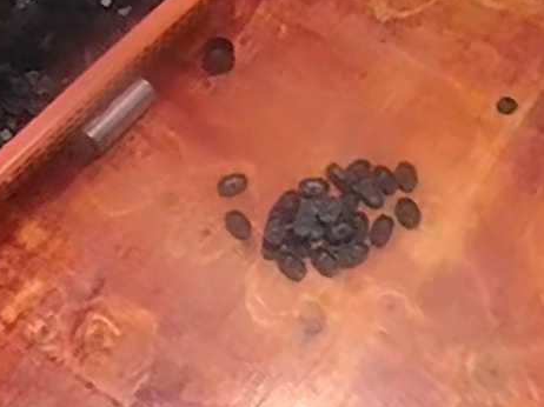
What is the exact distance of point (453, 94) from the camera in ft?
2.051

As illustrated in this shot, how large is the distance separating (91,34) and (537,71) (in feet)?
1.139

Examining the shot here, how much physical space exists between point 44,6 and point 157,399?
317mm

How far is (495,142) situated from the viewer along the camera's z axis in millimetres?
607

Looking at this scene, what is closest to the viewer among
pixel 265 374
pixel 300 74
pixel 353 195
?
pixel 265 374

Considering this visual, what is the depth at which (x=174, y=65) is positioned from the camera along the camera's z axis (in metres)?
0.621

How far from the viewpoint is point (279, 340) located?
0.531m

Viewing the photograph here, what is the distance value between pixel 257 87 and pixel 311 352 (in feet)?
0.704

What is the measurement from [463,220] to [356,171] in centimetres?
8.0

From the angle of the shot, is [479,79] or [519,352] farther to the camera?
[479,79]

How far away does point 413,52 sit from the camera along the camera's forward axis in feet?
2.111

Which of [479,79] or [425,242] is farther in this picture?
[479,79]

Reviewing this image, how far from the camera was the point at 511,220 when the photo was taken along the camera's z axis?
0.575 metres

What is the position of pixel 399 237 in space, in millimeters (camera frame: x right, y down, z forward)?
(87, 22, 566)

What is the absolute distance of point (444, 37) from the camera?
0.650 meters

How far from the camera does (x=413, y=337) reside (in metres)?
0.535

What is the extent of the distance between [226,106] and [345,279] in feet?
0.544

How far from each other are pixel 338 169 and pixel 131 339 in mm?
189

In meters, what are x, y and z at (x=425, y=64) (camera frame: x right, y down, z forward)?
(0.120, -0.110, 0.637)

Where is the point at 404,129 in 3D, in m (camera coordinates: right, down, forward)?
(0.098, -0.055, 0.604)

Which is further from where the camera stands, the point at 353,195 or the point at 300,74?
the point at 300,74

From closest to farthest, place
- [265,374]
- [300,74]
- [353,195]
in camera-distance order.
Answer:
[265,374], [353,195], [300,74]

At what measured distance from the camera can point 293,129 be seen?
601 millimetres
